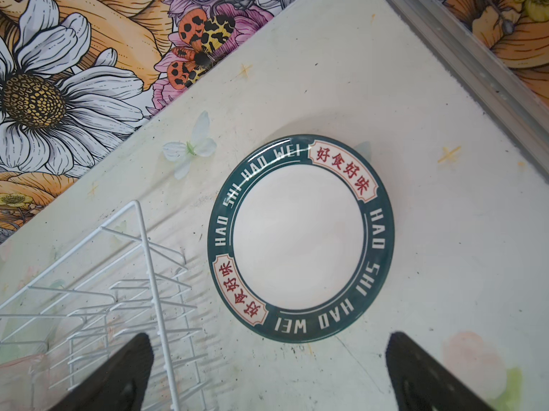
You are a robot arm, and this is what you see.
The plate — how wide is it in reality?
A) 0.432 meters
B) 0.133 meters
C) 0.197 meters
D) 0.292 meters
C)
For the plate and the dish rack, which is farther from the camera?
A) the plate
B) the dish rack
B)
